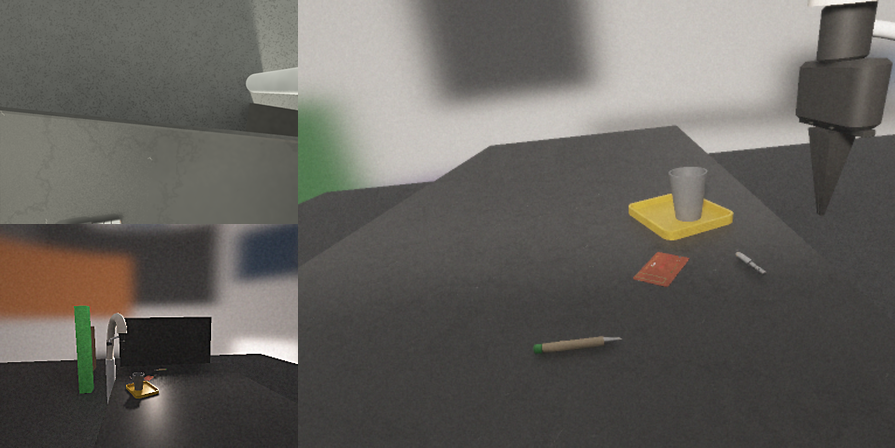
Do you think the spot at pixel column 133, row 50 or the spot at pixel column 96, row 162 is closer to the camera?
the spot at pixel column 96, row 162

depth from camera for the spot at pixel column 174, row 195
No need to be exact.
9 inches

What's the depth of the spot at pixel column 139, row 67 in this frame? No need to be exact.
46 inches

